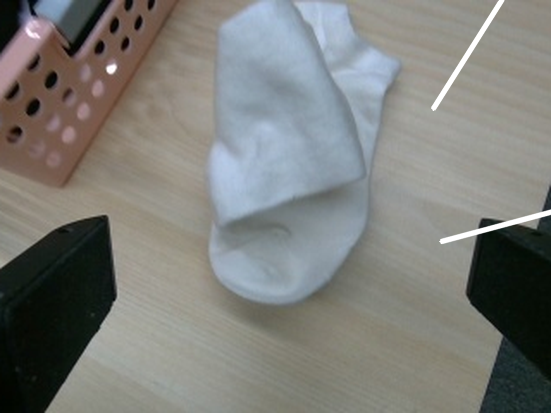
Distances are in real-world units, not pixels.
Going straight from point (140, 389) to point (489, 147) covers 22.4 cm.
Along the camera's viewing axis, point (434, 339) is 18.7 cm out.
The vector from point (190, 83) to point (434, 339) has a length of 19.3 cm.
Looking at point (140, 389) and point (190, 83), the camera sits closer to point (140, 389).
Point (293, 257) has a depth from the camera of 17.9 cm.
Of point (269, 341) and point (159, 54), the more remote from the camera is point (159, 54).
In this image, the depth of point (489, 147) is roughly 21.0 cm.
